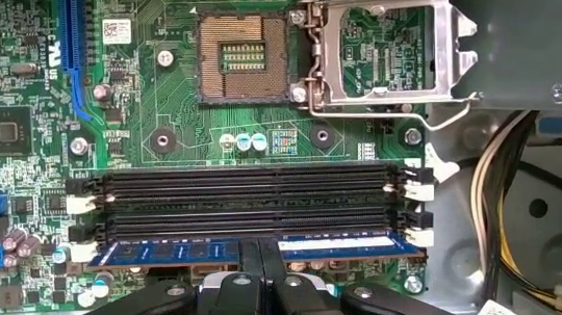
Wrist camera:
1. With the camera held level facing south, which way from centre lies the ram, east or west?
east
2. If a horizontal line swept down the image from its top edge, which would it touch first, the ram or the open processor socket?
the open processor socket
